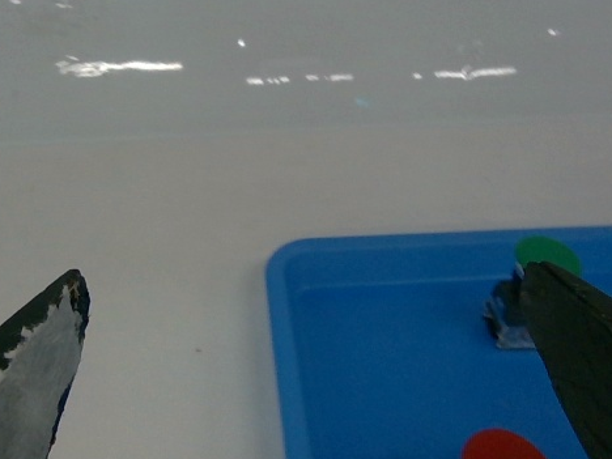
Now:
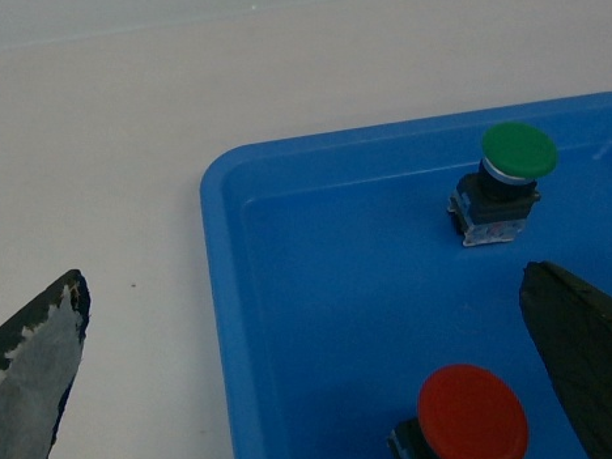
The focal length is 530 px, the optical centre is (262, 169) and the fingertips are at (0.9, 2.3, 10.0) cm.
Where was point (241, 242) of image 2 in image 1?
[297, 323]
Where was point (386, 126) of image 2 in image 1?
[429, 235]
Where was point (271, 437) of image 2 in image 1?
out of view
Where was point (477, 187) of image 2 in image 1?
[511, 292]
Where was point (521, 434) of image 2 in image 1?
out of view
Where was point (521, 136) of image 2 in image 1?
[549, 247]
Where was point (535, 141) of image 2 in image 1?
[562, 253]
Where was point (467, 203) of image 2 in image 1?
[501, 306]
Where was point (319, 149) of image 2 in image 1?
[369, 249]
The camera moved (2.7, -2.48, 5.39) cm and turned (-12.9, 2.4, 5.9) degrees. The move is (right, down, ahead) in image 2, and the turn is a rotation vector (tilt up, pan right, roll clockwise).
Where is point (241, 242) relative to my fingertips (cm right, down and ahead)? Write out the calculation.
Same point in image 1: (297, 323)
Lens distortion: small
Without the rotation = (297, 323) rotated by (12.9, -2.4, -5.9) degrees = (283, 196)
Shift in y = 196 - 242 = -46 px
Pixels from centre = 196 - 169 = 27 px
Depth = (focal length × move down - pixels from centre × move ahead) / shift = (530 × (-2.48) - 27 × 5.39) / (-46) = (-1314.4 - 145.53) / (-46) = -1459.93 / (-46) = 31.7 cm
Right of the camera = (x - centre x) × depth / focal length = (241 - 262) × 31.7 / 530 = -1.3 cm
Down from the camera = (y - centre y) × depth / focal length = (242 - 169) × 31.7 / 530 = 4.4 cm
From the fingertips = (right, down, depth) - fingertips = (-1.3, 4.4, 31.7) - (0.9, 2.3, 10.0) = (-2.2, 2.1, 21.7) cm
Between the fingers? no
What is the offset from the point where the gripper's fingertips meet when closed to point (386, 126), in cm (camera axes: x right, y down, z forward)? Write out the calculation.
Same point in image 1: (429, 235)
Lens distortion: small
Without the rotation = (429, 235) rotated by (12.9, -2.4, -5.9) degrees = (405, 99)
Shift in y = 99 - 126 = -27 px
Pixels from centre = 99 - 169 = -70 px
Depth = (focal length × move down - pixels from centre × move ahead) / shift = (530 × (-2.48) - (-70) × 5.39) / (-27) = (-1314.4 - (-377.3)) / (-27) = -937.1 / (-27) = 34.7 cm
Right of the camera = (x - centre x) × depth / focal length = (386 - 262) × 34.7 / 530 = 8.1 cm
Down from the camera = (y - centre y) × depth / focal length = (126 - 169) × 34.7 / 530 = -2.8 cm
From the fingertips = (right, down, depth) - fingertips = (8.1, -2.8, 34.7) - (0.9, 2.3, 10.0) = (7.2, -5.1, 24.7) cm
Between the fingers? no
